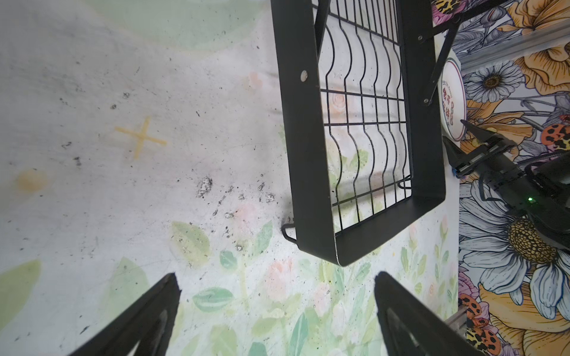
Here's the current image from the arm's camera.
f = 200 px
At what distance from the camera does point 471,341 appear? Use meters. 0.587
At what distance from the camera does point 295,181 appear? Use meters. 0.190
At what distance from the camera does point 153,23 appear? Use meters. 0.158
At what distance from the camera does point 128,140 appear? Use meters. 0.148
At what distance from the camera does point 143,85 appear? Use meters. 0.154
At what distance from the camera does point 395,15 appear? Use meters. 0.350
